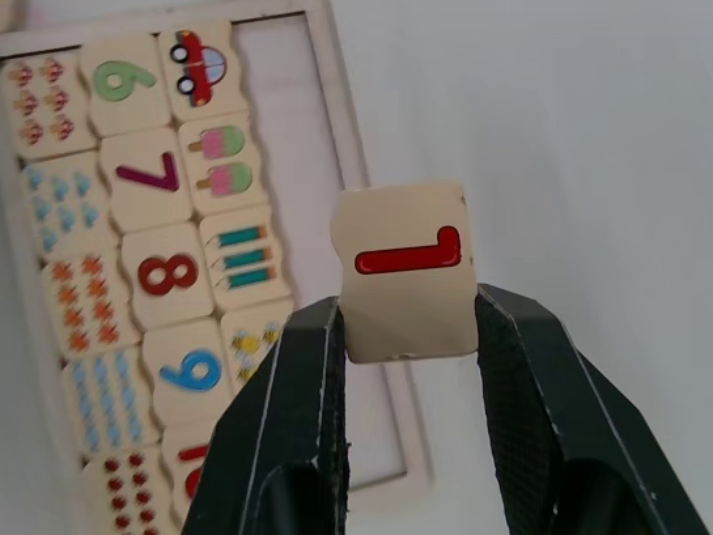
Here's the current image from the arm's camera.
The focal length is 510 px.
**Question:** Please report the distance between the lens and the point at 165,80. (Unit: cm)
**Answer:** About 18.7 cm from the camera.

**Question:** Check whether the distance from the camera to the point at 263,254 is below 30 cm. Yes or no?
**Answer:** Yes

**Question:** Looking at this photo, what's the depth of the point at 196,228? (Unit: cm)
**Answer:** It's 18.6 cm away.

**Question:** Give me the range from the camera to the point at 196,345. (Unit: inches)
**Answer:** Its depth is about 7.3 in.

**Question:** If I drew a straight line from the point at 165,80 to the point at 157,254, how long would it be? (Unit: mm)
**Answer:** My estimate is 64 mm.

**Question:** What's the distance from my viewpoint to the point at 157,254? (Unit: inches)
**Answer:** It's about 7.2 in away.

